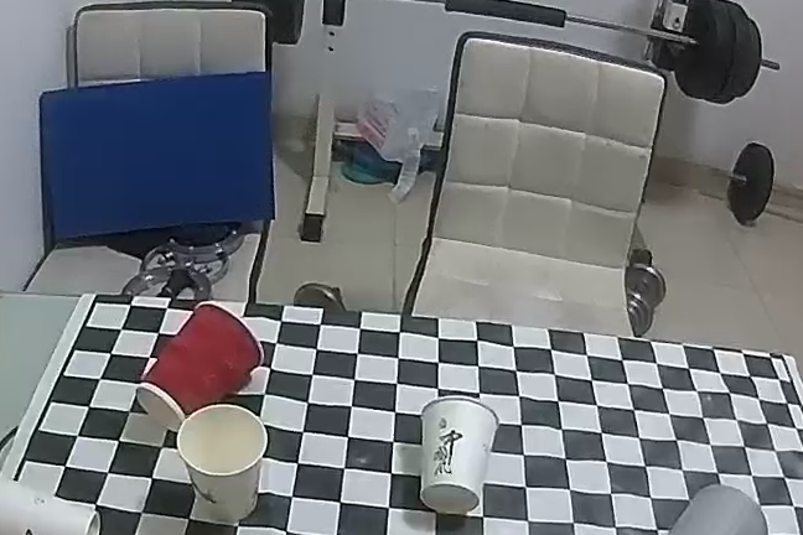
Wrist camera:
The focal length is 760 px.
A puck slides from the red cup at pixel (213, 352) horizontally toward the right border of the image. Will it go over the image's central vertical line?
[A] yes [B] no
A
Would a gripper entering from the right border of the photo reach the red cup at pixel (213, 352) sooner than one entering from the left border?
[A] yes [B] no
B
